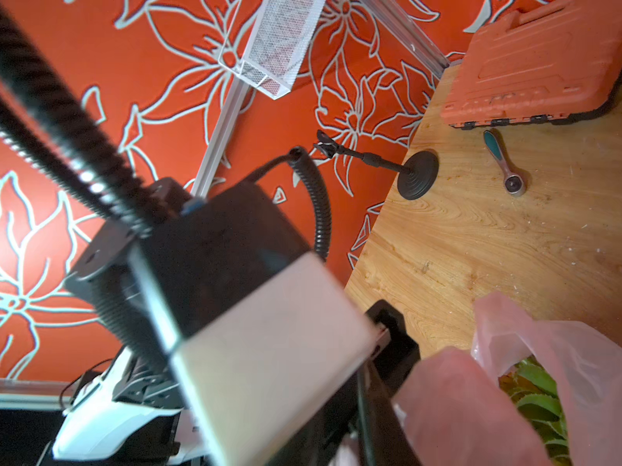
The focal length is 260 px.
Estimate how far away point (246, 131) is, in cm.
58.0
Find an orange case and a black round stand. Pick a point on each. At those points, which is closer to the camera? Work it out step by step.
Orange case: at (544, 60), depth ≈ 39.5 cm
Black round stand: at (417, 178), depth ≈ 61.7 cm
Comparison: 39.5 < 61.7
Answer: orange case
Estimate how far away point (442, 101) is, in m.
0.651
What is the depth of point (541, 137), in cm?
42.0
